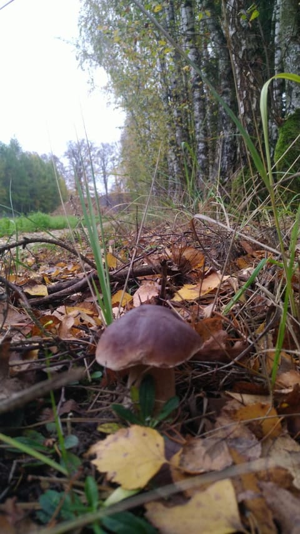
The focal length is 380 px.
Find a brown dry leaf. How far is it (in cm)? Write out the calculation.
Pixel: (130, 456)
Edge pixels: (92, 463), (164, 449)
Apparent size = √((164 - 92)² + (463 - 449)²) = 73 px
Real size ≈ 4.6 cm
Distance = focal length · real size / apparent size = 380 · 4.6 / 73 = 23.9 cm
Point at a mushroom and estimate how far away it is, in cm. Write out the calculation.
Pixel: (148, 347)
Edge pixels: (98, 342), (197, 351)
Apparent size = √((197 - 98)² + (351 - 342)²) = 99 px
Real size ≈ 7.2 cm
Distance = focal length · real size / apparent size = 380 · 7.2 / 99 = 27.6 cm
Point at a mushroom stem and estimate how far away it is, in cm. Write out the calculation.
Pixel: (159, 382)
Edge pixels: (131, 367), (174, 396)
Apparent size = √((174 - 131)² + (396 - 367)²) = 52 px
Real size ≈ 4.0 cm
Distance = focal length · real size / apparent size = 380 · 4.0 / 52 = 29.2 cm
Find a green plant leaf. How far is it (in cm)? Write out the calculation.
Pixel: (147, 397)
Edge pixels: (145, 420), (148, 374)
Apparent size = √((148 - 145)² + (420 - 374)²) = 46 px
Real size ≈ 3.4 cm
Distance = focal length · real size / apparent size = 380 · 3.4 / 46 = 28.1 cm
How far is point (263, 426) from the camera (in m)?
0.273
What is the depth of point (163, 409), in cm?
27.9
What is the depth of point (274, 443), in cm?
26.1
